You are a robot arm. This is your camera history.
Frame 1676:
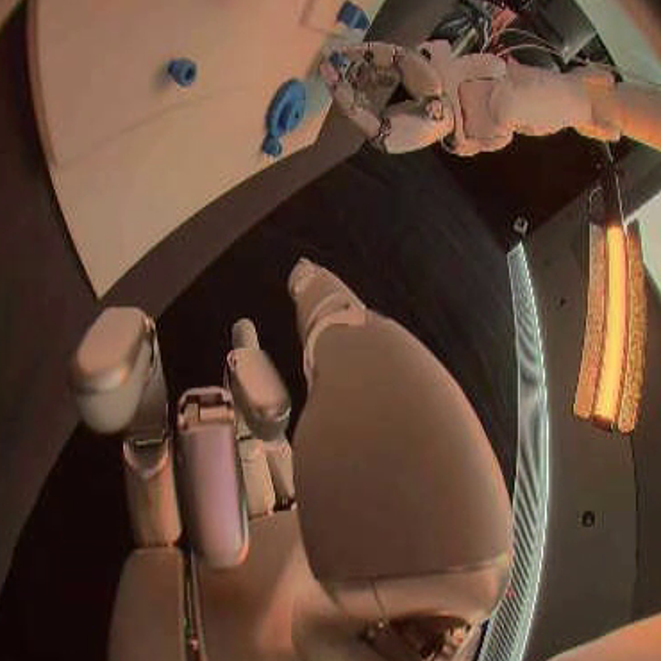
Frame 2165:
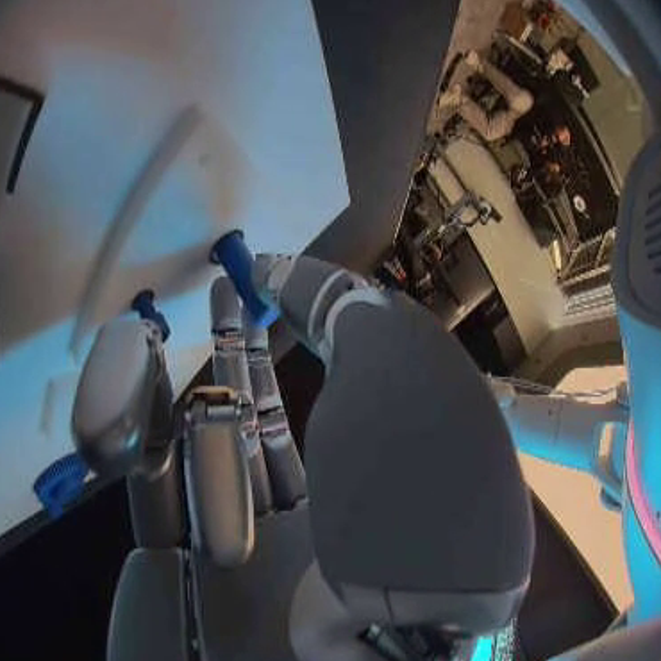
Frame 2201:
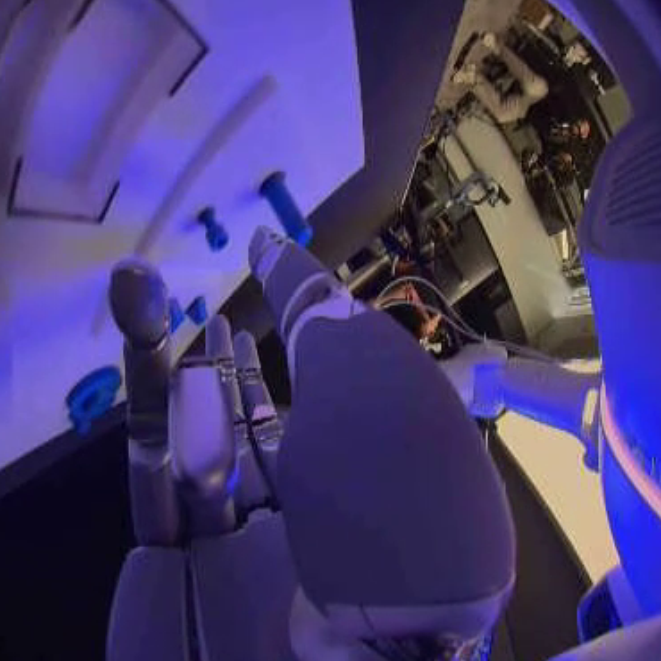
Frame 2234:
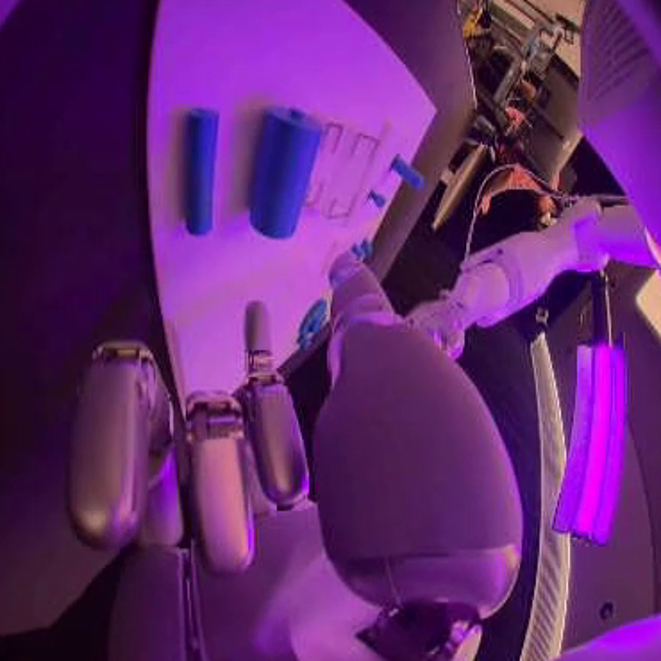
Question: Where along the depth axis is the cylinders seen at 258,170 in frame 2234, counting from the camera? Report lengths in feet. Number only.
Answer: 0.4

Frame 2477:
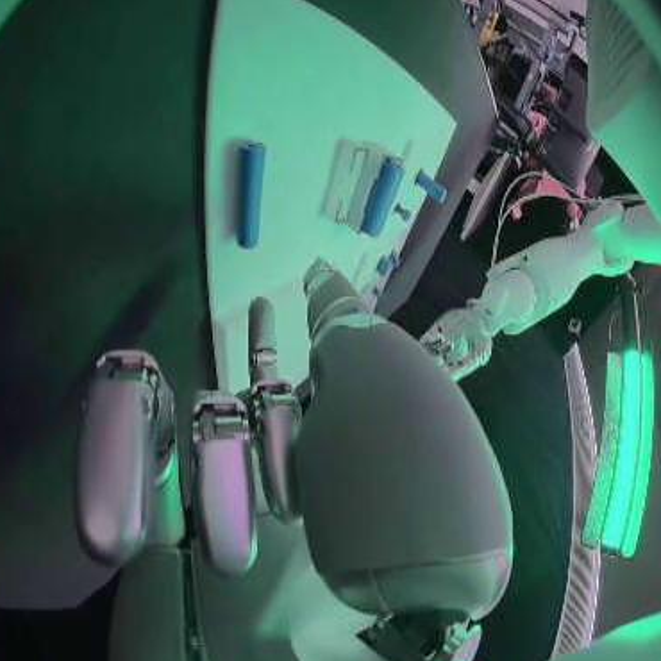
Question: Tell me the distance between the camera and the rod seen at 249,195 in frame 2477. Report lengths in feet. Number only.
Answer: 0.4

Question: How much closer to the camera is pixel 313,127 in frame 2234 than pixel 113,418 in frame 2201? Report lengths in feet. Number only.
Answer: 0.6

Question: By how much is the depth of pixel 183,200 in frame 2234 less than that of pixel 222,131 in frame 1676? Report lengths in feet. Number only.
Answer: 0.3

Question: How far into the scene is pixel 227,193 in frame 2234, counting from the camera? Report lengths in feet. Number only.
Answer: 0.4

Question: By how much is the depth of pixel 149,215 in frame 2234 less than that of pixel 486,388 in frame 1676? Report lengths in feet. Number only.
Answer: 4.4

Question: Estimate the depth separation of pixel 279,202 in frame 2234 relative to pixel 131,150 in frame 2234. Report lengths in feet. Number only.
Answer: 0.2

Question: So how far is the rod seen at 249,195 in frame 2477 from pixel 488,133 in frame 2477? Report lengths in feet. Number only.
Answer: 2.3

